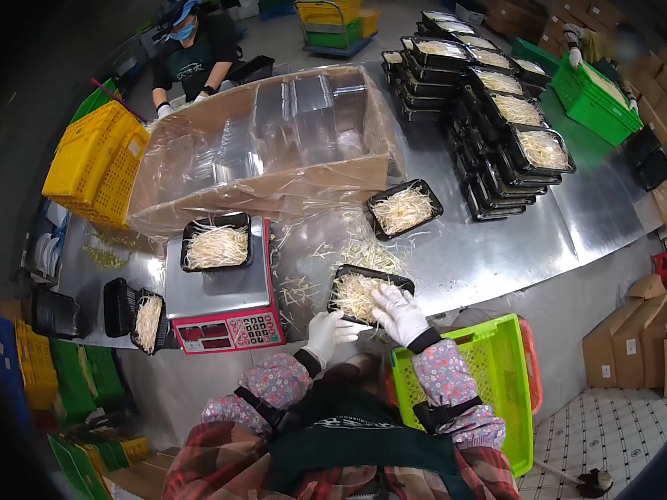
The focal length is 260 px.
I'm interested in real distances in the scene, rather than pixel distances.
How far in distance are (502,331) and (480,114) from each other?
67.5cm

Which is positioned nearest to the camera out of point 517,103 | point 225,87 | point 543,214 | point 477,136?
point 517,103

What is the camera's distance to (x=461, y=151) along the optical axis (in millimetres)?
670

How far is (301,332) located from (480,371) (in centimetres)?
63.0

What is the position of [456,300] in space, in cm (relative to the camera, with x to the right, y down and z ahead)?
(31.3, 13.2, 59.4)

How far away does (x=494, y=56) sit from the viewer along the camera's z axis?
0.522m

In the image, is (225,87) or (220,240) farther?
(225,87)

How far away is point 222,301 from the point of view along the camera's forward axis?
543mm

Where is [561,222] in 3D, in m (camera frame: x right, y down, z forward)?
(0.813, -0.100, 0.645)

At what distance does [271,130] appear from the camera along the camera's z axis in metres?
0.780

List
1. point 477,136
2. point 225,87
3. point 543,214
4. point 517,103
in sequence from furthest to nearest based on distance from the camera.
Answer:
1. point 225,87
2. point 543,214
3. point 477,136
4. point 517,103

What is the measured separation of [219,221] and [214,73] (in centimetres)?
80.4

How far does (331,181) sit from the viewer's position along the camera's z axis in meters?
0.572

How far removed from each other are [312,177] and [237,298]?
31.3 cm

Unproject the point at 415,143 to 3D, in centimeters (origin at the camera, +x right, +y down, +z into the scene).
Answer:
(27.3, -36.5, 78.9)

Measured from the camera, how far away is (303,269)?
0.659m

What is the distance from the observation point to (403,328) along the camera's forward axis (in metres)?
0.443

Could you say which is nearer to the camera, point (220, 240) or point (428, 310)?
point (220, 240)

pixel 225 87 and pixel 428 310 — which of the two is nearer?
pixel 428 310

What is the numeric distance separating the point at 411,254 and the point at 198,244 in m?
0.524

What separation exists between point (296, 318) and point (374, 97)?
0.603m

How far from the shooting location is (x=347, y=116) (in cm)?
79.7

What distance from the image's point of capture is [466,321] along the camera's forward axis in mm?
878
